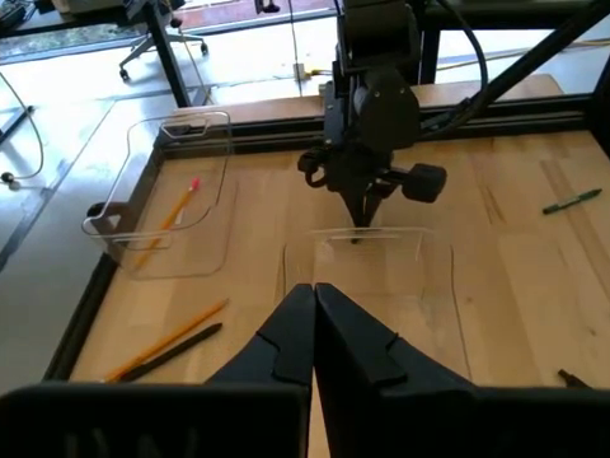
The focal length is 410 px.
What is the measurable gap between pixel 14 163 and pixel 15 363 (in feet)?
5.392

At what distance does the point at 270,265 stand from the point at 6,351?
65.97 inches

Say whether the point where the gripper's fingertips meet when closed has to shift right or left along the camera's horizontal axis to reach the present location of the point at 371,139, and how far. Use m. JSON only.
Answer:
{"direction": "right", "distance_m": 0.065}

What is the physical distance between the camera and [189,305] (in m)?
0.532

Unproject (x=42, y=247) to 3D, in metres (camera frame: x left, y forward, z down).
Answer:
(1.370, 2.043, 0.096)

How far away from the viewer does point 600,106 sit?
64.7 centimetres

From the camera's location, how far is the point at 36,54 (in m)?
3.524

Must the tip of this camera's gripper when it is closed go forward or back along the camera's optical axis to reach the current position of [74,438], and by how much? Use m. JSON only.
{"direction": "back", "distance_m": 0.074}

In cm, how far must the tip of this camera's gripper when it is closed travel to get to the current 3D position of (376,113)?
34.2

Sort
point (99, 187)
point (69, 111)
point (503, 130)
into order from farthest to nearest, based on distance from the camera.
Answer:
point (69, 111) → point (99, 187) → point (503, 130)

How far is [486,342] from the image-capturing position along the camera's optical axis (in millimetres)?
454

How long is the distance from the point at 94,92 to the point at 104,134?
2.357ft

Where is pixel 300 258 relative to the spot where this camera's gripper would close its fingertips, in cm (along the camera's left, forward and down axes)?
(1.0, 45.5, 2.1)

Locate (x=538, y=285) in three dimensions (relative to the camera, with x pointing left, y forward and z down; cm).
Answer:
(-27.0, 49.5, 6.6)

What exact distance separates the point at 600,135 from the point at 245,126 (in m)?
0.579

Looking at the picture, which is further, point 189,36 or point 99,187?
point 189,36

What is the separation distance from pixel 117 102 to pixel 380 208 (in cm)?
300.0

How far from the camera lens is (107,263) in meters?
0.583

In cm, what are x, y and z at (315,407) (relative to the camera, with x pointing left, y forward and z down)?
(-1.0, 42.8, 18.7)

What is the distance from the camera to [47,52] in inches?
139.56

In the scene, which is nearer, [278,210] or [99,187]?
[278,210]

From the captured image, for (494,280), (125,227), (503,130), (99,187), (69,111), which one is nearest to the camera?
(494,280)

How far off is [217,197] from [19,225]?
209.4cm

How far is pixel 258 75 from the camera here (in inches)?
111.08

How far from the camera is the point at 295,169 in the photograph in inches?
27.51

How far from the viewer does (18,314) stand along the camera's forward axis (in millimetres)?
1756

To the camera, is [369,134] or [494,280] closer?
[369,134]
